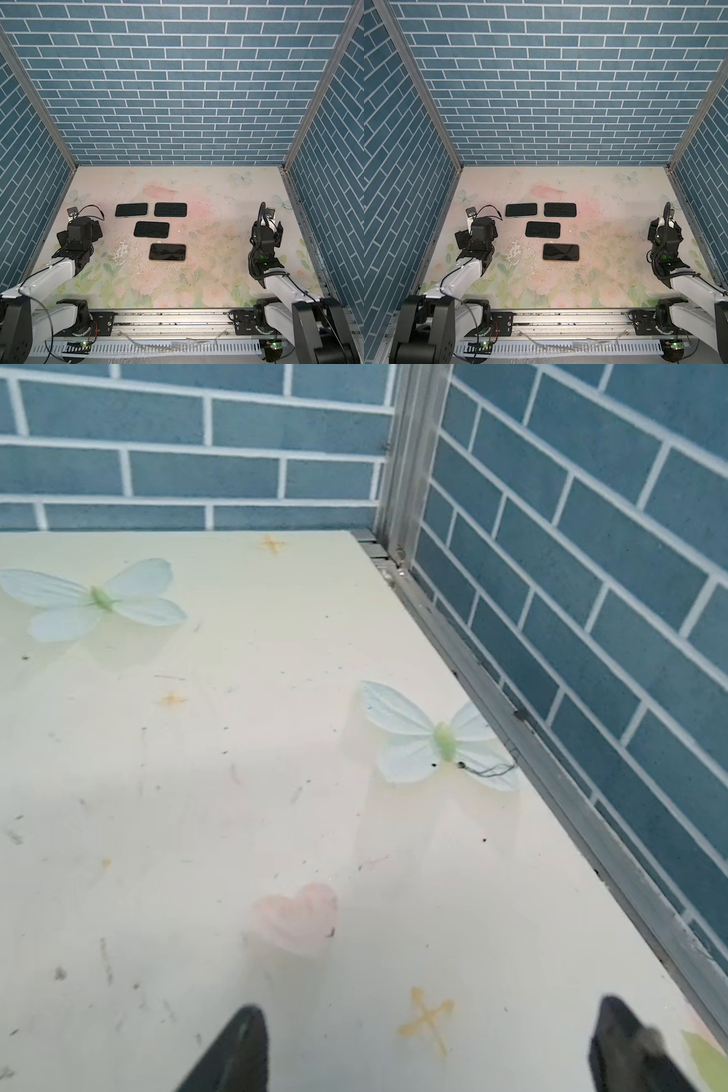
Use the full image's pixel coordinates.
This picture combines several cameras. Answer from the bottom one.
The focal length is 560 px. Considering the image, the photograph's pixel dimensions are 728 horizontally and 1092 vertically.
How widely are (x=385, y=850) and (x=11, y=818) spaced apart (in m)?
0.170

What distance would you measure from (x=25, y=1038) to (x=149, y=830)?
0.087 meters

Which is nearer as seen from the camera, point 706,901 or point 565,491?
point 706,901

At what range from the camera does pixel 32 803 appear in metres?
0.277

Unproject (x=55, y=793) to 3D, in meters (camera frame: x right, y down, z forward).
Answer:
(-0.142, 0.028, 0.282)

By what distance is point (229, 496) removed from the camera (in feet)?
1.661

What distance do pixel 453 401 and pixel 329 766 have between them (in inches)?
13.27

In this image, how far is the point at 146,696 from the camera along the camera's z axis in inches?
13.21

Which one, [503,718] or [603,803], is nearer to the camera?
[603,803]

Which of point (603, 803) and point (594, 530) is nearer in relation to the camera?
point (594, 530)

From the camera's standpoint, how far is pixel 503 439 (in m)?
0.422

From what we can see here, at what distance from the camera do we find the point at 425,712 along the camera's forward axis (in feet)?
1.204

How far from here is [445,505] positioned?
50.6 centimetres

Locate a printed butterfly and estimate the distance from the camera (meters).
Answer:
[435,739], 0.350 meters

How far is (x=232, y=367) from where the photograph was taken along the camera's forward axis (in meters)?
0.440

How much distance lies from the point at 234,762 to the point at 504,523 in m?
0.276

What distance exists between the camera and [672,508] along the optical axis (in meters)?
0.300

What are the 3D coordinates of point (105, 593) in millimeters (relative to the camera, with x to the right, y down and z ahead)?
(-170, -84, 395)
